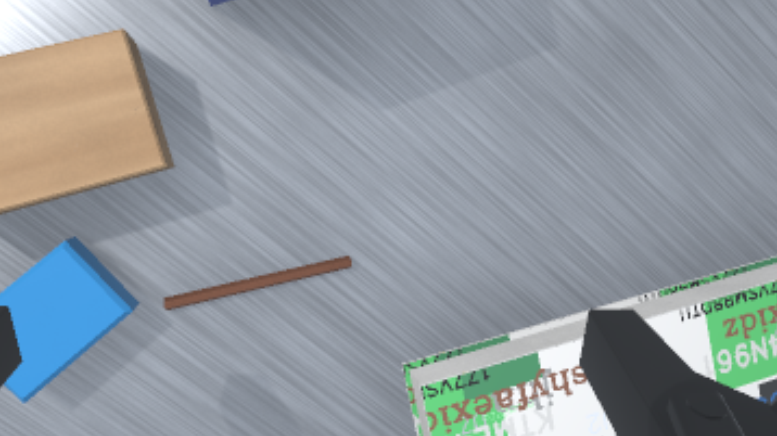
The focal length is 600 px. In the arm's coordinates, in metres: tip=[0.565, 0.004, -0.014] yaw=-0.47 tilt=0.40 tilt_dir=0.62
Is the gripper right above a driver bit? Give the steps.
Driver bit: pixel (257, 283)
Where the gripper would land: (280, 277)
Error right in the picture ~ -0.006 m
Error up in the picture ~ -0.001 m
Picture right, in the arm's axes = (cos(yaw), sin(yaw)) = (cos(-0.47), sin(-0.47)) = (0.892, -0.453)
Picture up, in the arm's axes = (-sin(yaw), cos(yaw)) = (0.453, 0.892)
Move = error right * picture right + error up * picture up = -0.006 * (0.892, -0.453) + (-0.001) * (0.453, 0.892) = (-0.006, 0.002) m
New position = tip + move = (0.565, 0.004) + (-0.006, 0.002) = (0.559, 0.006) m
Length of the move = sqrt((-0.006)**2 + 0.002**2) = 0.006 m
Lined up (within 0.02 m)? 0.006 < 0.02, so yes
